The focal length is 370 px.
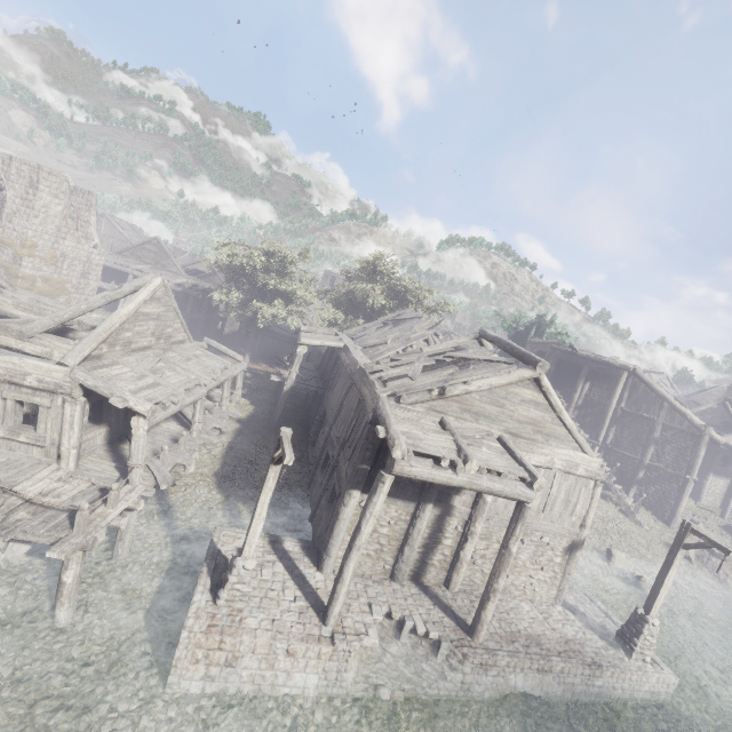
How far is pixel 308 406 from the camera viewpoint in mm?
24344

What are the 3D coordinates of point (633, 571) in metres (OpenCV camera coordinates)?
(13.47, 10.35, 18.45)

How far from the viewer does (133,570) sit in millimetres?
11242

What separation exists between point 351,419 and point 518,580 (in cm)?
888

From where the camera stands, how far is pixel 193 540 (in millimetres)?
12969

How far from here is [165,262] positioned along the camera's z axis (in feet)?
125

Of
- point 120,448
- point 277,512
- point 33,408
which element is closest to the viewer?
point 120,448

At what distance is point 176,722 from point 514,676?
9022 millimetres

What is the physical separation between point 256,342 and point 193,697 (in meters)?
32.3

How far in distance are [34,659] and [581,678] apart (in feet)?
48.9

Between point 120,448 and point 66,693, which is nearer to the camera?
point 66,693

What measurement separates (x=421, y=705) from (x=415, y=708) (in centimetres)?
26

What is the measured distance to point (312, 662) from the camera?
9.23 meters

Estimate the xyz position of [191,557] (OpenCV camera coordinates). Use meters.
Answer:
(-5.83, 6.41, 12.24)

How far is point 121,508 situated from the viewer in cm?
1037

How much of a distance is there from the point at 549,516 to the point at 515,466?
4.52 meters

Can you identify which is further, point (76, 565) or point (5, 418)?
point (5, 418)

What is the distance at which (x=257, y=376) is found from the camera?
98.9 ft

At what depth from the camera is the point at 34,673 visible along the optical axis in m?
8.13

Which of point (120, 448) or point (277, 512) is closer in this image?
point (120, 448)

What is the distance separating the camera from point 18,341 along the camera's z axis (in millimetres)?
13039

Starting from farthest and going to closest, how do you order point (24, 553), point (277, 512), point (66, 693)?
point (277, 512) → point (24, 553) → point (66, 693)

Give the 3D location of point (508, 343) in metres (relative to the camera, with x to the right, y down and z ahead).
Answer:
(5.40, -0.85, 13.89)
